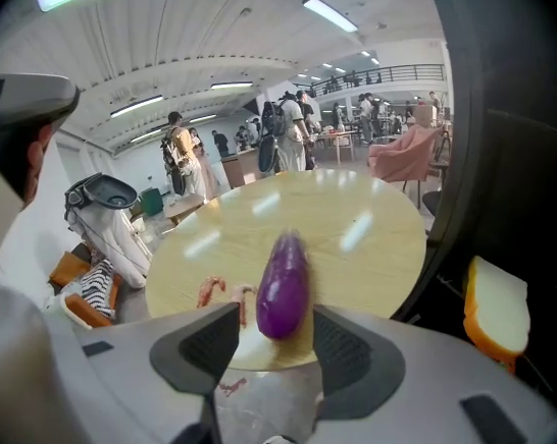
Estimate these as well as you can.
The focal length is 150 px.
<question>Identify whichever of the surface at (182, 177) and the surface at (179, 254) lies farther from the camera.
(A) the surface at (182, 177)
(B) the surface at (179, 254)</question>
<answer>(A)</answer>
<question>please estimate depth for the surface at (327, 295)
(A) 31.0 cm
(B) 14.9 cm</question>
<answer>(B)</answer>
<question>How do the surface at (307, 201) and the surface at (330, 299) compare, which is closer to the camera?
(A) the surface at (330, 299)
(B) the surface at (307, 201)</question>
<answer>(A)</answer>
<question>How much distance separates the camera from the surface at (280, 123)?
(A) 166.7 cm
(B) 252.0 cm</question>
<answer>(A)</answer>
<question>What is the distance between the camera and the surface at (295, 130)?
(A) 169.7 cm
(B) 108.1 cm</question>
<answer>(A)</answer>
